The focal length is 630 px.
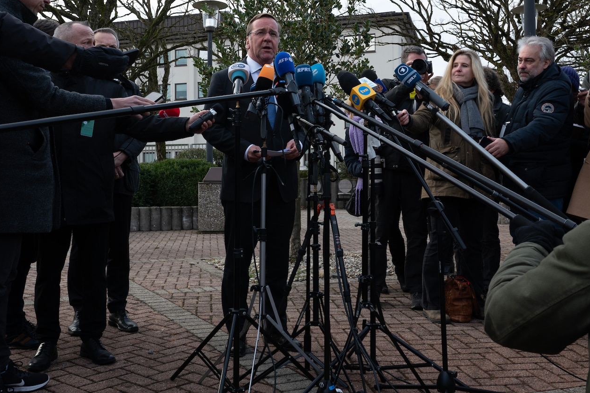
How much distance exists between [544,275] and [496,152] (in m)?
3.39

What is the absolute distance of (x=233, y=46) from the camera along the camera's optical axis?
938cm

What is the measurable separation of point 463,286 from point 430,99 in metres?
2.72

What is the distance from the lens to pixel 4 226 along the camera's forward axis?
301cm

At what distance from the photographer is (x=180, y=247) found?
10478 mm

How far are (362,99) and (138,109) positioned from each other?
1.22 metres

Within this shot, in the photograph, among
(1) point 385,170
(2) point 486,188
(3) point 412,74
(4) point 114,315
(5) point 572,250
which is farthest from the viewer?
(1) point 385,170

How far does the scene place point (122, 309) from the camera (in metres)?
5.05

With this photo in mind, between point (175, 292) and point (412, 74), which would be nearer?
point (412, 74)

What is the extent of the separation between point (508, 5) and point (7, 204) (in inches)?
958

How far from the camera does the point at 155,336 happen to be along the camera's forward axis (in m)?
4.75

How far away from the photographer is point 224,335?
485 cm

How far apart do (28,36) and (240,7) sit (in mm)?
6230

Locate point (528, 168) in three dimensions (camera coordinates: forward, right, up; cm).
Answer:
(516, 186, 23)

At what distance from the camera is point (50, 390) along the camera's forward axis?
3546mm

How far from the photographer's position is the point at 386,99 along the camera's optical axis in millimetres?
3210

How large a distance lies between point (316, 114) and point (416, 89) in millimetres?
513

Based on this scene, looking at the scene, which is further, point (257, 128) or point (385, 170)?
point (385, 170)

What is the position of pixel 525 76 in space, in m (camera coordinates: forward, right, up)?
(5.28, 1.90, 0.99)

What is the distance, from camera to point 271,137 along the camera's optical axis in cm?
432

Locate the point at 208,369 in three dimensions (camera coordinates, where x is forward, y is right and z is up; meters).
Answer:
(3.96, -0.54, -1.07)

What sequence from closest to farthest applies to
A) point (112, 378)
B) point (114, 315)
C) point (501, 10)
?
point (112, 378) → point (114, 315) → point (501, 10)

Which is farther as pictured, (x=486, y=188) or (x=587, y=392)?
(x=486, y=188)
